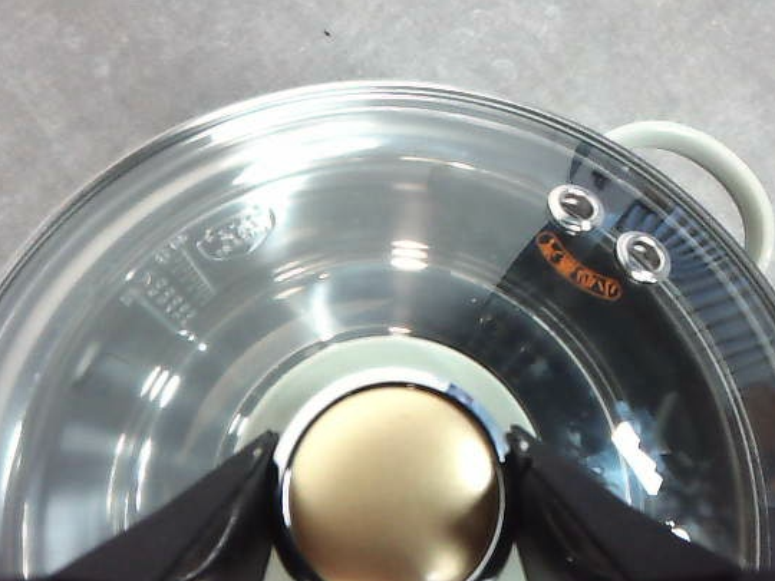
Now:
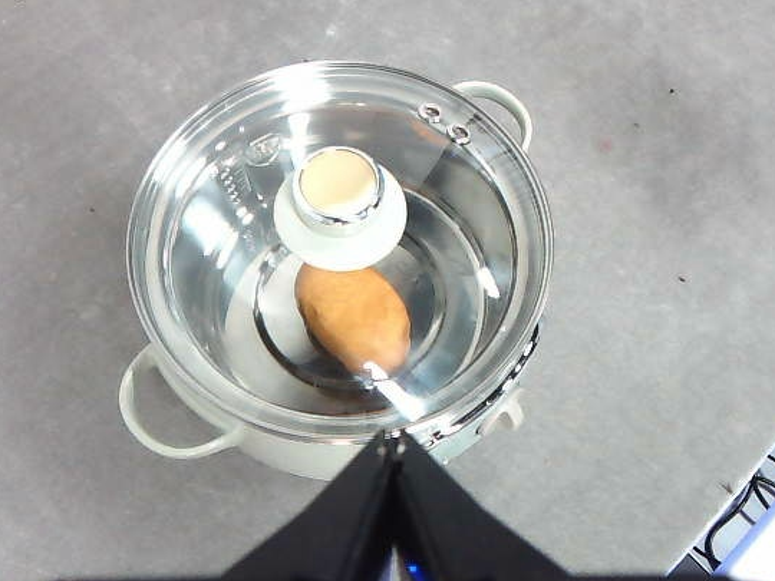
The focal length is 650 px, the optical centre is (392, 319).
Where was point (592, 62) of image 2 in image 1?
out of view
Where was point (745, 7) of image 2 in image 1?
out of view
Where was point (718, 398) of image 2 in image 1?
out of view
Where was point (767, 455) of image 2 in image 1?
out of view
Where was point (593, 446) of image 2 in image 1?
out of view
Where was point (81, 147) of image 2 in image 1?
out of view
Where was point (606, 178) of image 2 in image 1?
out of view
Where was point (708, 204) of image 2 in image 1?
out of view
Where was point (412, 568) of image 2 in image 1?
on the gripper
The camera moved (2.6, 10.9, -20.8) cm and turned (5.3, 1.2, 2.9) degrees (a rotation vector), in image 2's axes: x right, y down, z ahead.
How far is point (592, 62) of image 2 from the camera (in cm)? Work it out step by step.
Same point in image 1: out of view, so can't triangulate
Estimated depth ≈ 59.8 cm
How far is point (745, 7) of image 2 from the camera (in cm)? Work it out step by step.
Same point in image 1: out of view, so can't triangulate
Estimated depth ≈ 62.5 cm
